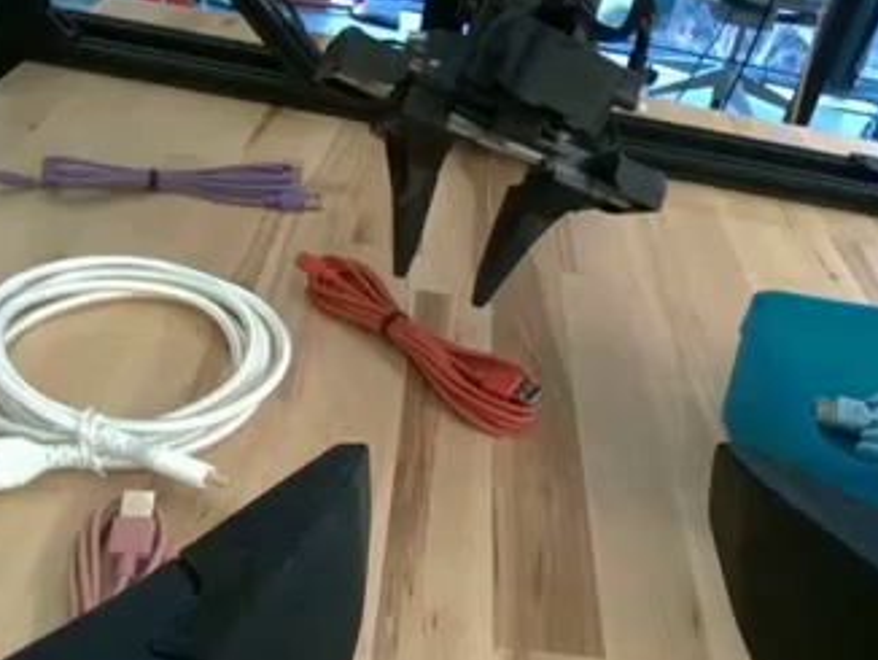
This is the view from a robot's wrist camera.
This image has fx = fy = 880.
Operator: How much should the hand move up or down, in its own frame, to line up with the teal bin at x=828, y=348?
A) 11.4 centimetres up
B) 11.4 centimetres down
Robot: B
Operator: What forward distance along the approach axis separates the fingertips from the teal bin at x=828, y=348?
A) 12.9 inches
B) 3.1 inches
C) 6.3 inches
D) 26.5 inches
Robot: A
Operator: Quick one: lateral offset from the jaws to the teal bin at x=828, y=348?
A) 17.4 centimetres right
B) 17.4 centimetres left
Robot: A
